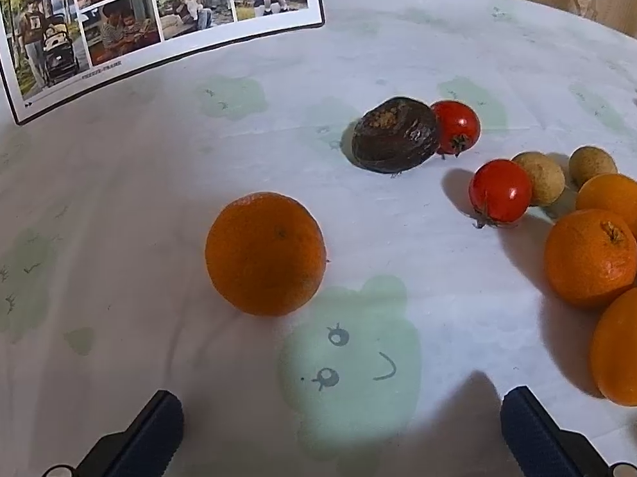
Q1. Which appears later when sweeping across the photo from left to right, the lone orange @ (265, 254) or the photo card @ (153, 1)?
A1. The lone orange

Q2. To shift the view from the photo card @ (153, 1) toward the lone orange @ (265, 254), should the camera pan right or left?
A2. Right

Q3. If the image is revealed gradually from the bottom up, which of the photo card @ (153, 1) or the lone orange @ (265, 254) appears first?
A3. The lone orange

